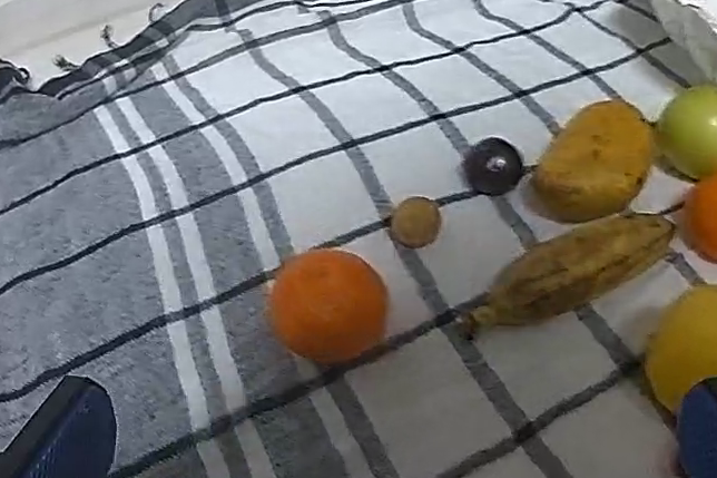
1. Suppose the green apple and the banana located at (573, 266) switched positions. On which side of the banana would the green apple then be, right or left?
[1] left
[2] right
[1]
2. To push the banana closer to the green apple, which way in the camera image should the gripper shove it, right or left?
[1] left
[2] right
[2]
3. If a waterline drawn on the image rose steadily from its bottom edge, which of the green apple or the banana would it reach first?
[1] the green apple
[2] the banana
[2]
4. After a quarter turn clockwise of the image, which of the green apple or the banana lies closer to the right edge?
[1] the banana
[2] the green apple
[2]
